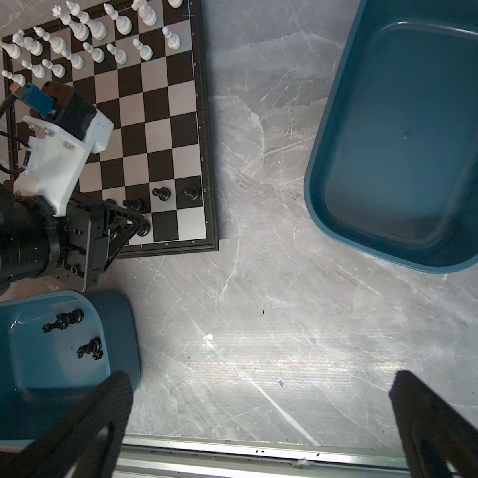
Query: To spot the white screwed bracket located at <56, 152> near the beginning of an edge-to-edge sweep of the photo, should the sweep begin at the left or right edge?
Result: Left
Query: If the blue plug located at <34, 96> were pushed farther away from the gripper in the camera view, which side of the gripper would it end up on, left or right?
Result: Left
